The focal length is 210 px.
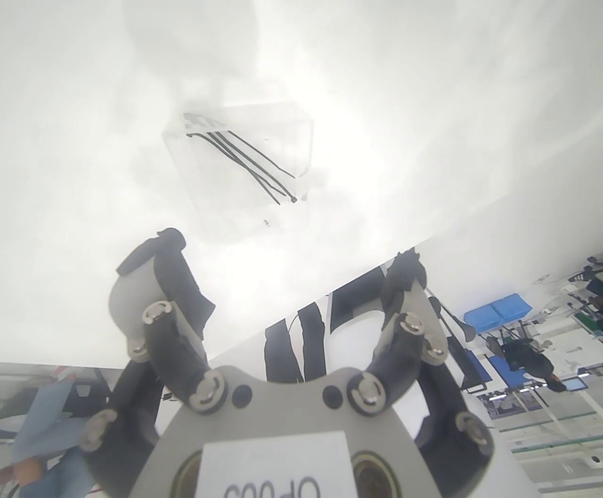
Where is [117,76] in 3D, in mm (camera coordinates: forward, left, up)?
(134, 111, 109)

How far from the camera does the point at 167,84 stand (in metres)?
0.142

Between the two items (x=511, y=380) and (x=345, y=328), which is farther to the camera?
(x=511, y=380)

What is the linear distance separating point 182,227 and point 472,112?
0.996 feet

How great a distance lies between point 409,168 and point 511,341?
5456 mm

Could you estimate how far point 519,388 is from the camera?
13.899 ft

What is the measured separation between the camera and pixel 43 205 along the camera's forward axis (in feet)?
0.594

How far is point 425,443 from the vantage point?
6.7 centimetres

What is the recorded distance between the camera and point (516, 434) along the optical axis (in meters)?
3.956

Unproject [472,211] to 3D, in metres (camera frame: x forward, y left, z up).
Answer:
(0.298, -0.259, 0.050)

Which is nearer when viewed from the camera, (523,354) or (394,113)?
(394,113)

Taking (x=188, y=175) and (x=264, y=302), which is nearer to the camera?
(x=188, y=175)

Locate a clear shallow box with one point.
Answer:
(304, 137)

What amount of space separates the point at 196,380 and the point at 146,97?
17.8cm

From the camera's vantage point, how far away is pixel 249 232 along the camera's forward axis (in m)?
0.247

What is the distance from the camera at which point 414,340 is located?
0.076m

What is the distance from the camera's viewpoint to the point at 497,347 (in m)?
3.928

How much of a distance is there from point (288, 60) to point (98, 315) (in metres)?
0.385
